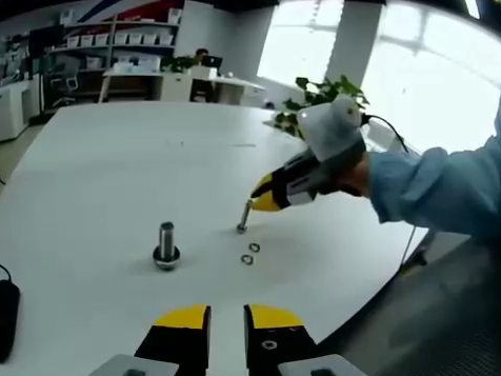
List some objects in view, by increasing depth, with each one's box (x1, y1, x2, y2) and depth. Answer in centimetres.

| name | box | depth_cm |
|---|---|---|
| green potted plant | [274, 75, 369, 137] | 91.0 |
| green potted plant | [161, 56, 195, 73] | 284.4 |
| white storage bin | [81, 35, 94, 46] | 311.9 |
| computer monitor | [201, 55, 223, 70] | 316.7 |
| white desk | [98, 70, 265, 107] | 323.4 |
| white storage bin | [86, 57, 102, 70] | 350.0 |
| white storage bin | [128, 33, 143, 44] | 354.0 |

